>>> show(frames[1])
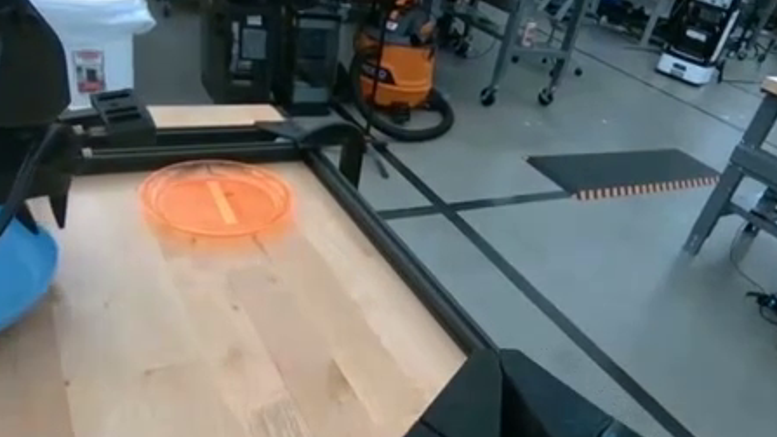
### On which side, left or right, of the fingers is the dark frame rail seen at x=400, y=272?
Left.

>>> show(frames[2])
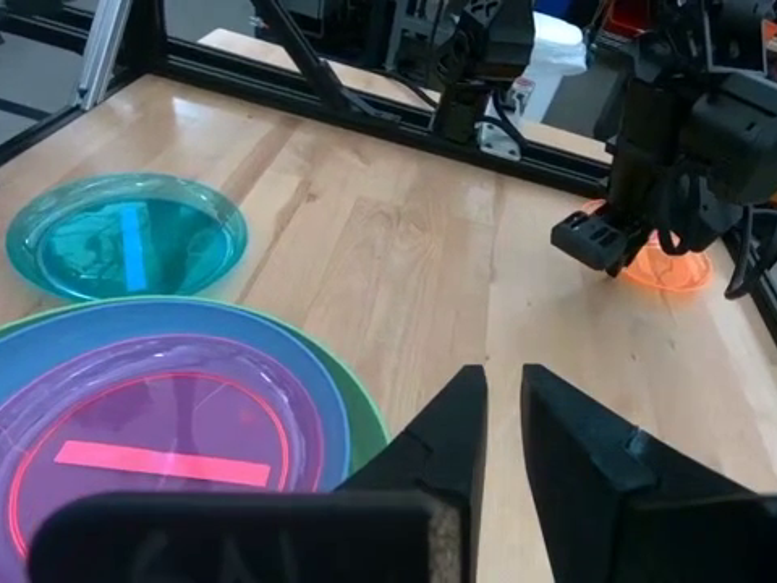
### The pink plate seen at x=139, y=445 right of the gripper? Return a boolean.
False

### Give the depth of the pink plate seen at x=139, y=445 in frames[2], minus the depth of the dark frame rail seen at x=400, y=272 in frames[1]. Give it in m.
-0.281m.

